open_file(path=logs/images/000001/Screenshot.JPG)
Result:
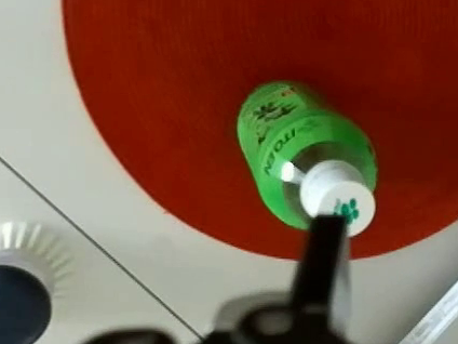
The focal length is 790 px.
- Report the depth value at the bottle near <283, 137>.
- Approximately 42.0 centimetres
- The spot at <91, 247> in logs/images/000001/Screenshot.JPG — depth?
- Approximately 59.3 centimetres
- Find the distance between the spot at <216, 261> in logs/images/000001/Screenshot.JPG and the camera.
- Approximately 60.3 centimetres
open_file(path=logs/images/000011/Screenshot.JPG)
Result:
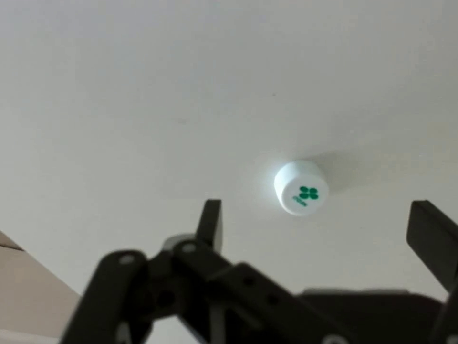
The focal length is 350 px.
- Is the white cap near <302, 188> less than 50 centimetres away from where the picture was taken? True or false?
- True
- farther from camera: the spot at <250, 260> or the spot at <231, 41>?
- The spot at <250, 260>
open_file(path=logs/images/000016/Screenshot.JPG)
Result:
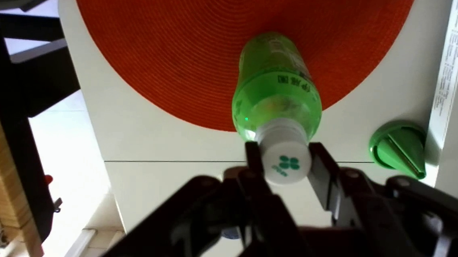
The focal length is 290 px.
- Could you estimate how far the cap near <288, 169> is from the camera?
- Approximately 16.6 centimetres
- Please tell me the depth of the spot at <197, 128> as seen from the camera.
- Approximately 40.4 centimetres
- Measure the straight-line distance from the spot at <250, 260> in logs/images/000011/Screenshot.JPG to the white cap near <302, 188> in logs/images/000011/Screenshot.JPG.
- Approximately 7.2 centimetres
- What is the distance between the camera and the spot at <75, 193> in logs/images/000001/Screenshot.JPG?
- Approximately 58.3 centimetres
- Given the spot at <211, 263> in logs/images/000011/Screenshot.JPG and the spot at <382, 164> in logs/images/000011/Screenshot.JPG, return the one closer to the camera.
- The spot at <211, 263> in logs/images/000011/Screenshot.JPG
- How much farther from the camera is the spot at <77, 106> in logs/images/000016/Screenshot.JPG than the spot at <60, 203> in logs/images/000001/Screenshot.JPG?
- 71.9 centimetres
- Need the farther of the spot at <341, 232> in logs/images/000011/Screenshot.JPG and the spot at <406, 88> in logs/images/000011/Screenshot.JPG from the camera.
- The spot at <341, 232> in logs/images/000011/Screenshot.JPG
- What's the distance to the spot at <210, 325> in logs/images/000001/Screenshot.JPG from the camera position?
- Approximately 61.4 centimetres
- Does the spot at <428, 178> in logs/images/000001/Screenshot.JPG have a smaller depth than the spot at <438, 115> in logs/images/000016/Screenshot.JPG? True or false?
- False
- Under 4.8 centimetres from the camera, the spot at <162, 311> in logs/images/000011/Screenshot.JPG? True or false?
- False
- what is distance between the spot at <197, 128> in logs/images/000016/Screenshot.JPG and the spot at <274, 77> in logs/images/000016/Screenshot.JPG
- Approximately 21.3 centimetres
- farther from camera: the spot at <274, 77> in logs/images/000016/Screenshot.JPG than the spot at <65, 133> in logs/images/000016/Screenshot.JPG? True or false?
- False
